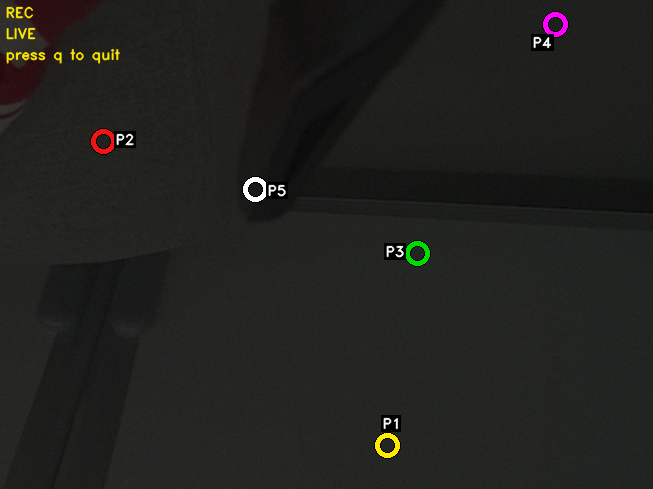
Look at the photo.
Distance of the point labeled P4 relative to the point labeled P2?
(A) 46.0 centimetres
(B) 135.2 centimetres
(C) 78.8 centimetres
A
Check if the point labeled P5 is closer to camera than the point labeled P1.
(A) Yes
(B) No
A
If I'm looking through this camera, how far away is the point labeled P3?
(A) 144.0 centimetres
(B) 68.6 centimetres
B
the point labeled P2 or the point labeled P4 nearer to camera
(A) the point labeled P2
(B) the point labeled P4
A
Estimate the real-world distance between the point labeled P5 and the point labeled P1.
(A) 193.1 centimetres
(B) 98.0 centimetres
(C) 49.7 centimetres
C
